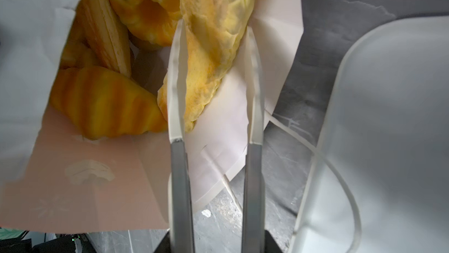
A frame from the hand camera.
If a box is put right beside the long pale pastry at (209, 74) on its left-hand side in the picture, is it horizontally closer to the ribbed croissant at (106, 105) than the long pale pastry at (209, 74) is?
Yes
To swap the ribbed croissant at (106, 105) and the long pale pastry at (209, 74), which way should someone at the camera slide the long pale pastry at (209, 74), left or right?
Left
